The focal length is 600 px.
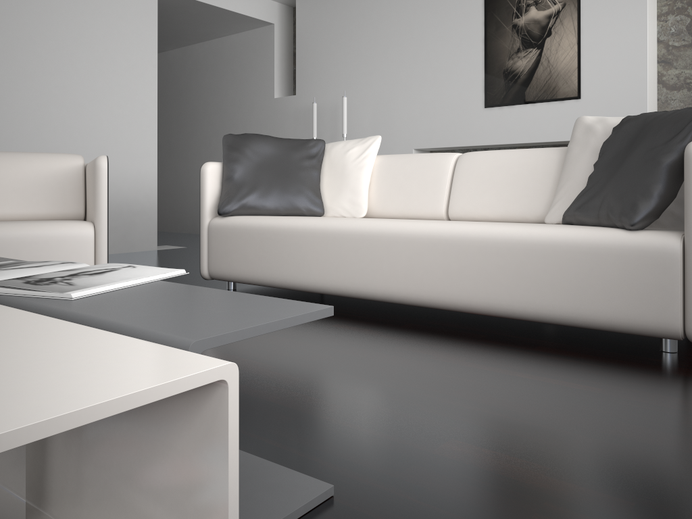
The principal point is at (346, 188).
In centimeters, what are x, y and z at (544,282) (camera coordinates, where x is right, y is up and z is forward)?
(67, -32, 200)

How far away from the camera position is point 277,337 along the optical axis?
2062 millimetres

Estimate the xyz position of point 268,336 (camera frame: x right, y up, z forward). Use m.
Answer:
(-0.27, -0.52, 2.08)

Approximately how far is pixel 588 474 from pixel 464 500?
0.84 ft

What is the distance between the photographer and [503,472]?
107cm

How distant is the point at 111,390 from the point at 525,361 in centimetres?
146

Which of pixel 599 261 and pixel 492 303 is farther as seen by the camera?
pixel 492 303

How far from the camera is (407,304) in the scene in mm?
2341

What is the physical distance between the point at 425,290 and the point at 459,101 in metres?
2.91

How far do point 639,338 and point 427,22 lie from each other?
142 inches

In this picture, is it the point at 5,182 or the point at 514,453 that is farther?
the point at 5,182

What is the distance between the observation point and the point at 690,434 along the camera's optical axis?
1237 mm

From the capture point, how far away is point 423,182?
2.96 m

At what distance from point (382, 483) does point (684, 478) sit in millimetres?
534

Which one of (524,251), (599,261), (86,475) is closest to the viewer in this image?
(86,475)

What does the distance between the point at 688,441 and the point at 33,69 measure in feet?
14.9

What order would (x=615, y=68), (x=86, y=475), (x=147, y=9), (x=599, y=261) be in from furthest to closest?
1. (x=147, y=9)
2. (x=615, y=68)
3. (x=599, y=261)
4. (x=86, y=475)

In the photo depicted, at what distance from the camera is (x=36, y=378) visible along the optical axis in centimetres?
61

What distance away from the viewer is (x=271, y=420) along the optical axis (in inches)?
51.8

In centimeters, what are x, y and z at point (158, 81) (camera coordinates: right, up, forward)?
(-238, 136, 757)

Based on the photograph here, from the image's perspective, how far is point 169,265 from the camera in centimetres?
405

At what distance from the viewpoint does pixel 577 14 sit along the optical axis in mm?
4279

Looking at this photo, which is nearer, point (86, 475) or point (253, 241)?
point (86, 475)
